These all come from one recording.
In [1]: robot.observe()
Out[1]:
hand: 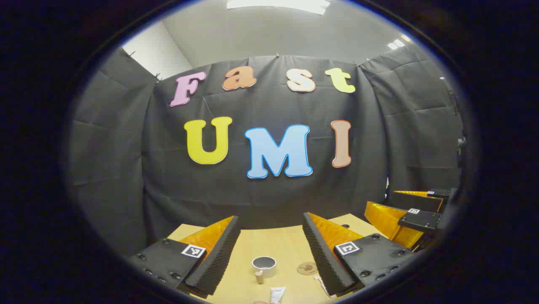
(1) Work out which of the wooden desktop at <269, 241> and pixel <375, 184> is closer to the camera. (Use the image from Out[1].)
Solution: The wooden desktop at <269, 241>, I think.
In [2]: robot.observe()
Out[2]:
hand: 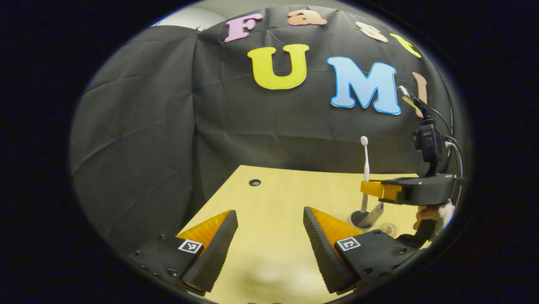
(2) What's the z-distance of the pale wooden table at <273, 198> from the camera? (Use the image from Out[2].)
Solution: Approximately 51.0 centimetres.
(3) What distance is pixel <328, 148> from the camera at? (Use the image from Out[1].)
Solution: It's about 78.2 centimetres away.
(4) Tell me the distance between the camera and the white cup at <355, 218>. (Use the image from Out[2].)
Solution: Looks like 29.7 centimetres.
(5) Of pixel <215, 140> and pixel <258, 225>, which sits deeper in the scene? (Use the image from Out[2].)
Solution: Pixel <215, 140> is deeper.
